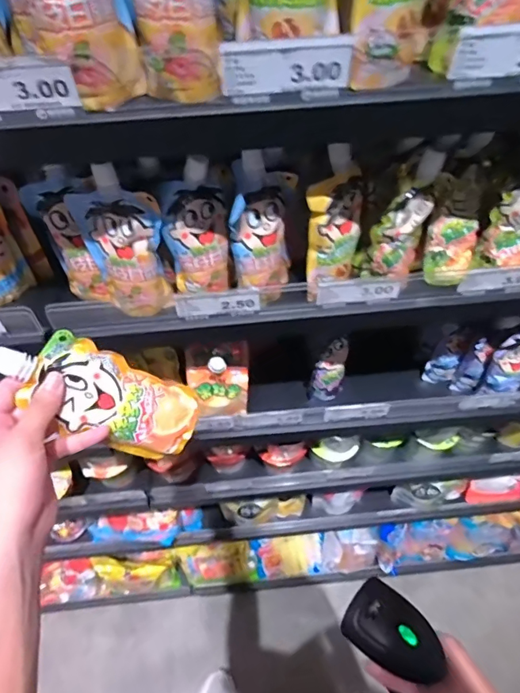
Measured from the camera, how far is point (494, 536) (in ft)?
4.587

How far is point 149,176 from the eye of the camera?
43.2 cm

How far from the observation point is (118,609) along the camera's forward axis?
1.502 metres

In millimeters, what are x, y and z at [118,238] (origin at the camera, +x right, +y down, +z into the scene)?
(-138, -105, 436)

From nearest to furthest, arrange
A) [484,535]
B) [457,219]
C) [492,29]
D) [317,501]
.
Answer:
[492,29] → [457,219] → [317,501] → [484,535]

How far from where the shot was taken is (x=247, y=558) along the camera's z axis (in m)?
1.374

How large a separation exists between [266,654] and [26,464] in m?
1.431

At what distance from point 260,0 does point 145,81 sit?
3.84 inches

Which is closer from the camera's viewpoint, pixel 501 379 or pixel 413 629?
pixel 413 629

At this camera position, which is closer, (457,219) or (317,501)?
(457,219)

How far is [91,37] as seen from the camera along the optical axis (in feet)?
0.959

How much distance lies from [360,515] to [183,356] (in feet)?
2.609

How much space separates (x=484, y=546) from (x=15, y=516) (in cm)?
152.4

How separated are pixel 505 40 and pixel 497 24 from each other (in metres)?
0.016

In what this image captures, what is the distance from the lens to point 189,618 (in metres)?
1.522

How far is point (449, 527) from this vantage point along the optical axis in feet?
4.421

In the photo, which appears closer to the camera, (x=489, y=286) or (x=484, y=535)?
(x=489, y=286)

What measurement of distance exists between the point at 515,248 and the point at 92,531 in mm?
1103

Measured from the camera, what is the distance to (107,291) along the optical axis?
50.9 centimetres

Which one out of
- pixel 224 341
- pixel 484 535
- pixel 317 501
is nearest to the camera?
pixel 224 341

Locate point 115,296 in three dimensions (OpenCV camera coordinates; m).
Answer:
(-0.165, -0.058, 0.513)

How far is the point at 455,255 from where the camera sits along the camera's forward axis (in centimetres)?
50.9

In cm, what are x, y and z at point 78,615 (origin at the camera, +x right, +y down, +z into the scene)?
(-58.9, 87.3, 145.6)
